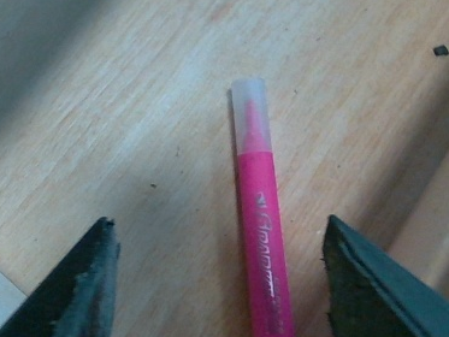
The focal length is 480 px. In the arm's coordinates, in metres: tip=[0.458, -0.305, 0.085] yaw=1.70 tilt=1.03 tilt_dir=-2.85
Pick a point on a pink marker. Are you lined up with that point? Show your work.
Pink marker: pixel (264, 270)
Spot straight below the gripper: (248, 316)
Offset right in the image ≈ 0.008 m
Offset up in the image ≈ 0.017 m
Image right, in the arm's axes = (cos(yaw), sin(yaw)) = (cos(1.70), sin(1.70)) = (-0.129, 0.992)
Image up, in the arm's axes = (-sin(yaw), cos(yaw)) = (-0.992, -0.129)
Move = offset right × image right + offset up × image up = 0.008 × (-0.129, 0.992) + 0.017 × (-0.992, -0.129) = (-0.018, 0.006) m
Target = tip + move = (0.458, -0.305) + (-0.018, 0.006) = (0.440, -0.299) m
Distance to move = √((-0.018)² + 0.006²) = 0.019 m
Lined up (within 0.02 m)? 0.019 < 0.02, so yes
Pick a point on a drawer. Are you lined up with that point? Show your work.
Drawer: pixel (142, 89)
Spot straight below the gripper: (248, 316)
Offset right in the image ≈ -0.045 m
Offset up in the image ≈ 0.110 m
Image right, in the arm's axes = (cos(yaw), sin(yaw)) = (cos(1.70), sin(1.70)) = (-0.129, 0.992)
Image up, in the arm's axes = (-sin(yaw), cos(yaw)) = (-0.992, -0.129)
Move = offset right × image right + offset up × image up = -0.045 × (-0.129, 0.992) + 0.110 × (-0.992, -0.129) = (-0.103, -0.059) m
Target = tip + move = (0.458, -0.305) + (-0.103, -0.059) = (0.355, -0.364) m
Distance to move = √((-0.103)² + (-0.059)²) = 0.119 m
Lined up (within 0.02 m)? 0.119 ≥ 0.02, so no
